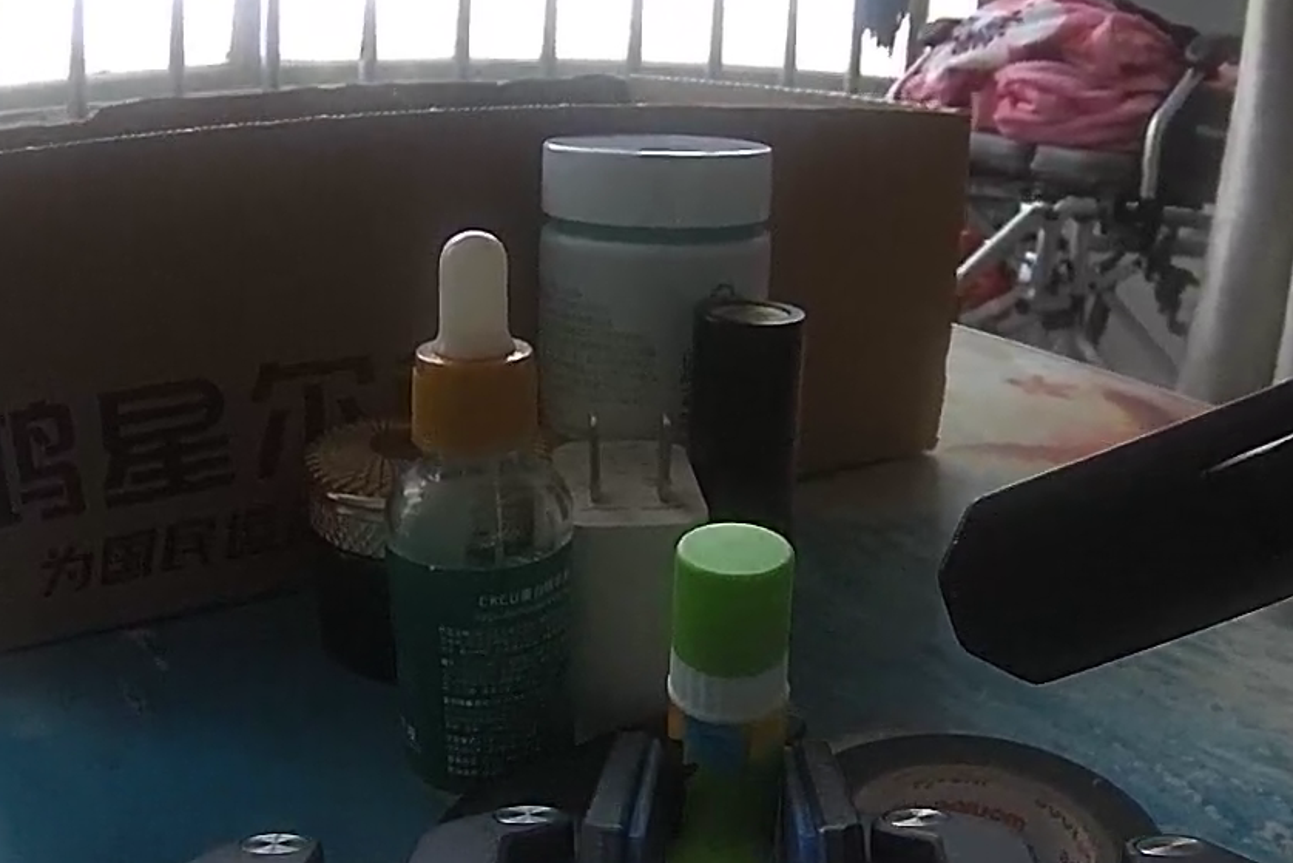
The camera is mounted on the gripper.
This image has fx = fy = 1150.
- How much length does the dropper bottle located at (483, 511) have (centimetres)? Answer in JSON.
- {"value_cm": 9.4}
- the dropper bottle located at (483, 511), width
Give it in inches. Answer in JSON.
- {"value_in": 1.2}
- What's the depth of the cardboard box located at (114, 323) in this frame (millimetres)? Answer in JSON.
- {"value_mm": 223}
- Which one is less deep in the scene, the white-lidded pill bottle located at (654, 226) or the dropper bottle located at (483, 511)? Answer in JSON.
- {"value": "dropper bottle"}
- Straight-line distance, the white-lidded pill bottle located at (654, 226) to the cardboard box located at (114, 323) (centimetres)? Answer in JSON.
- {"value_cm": 12.2}
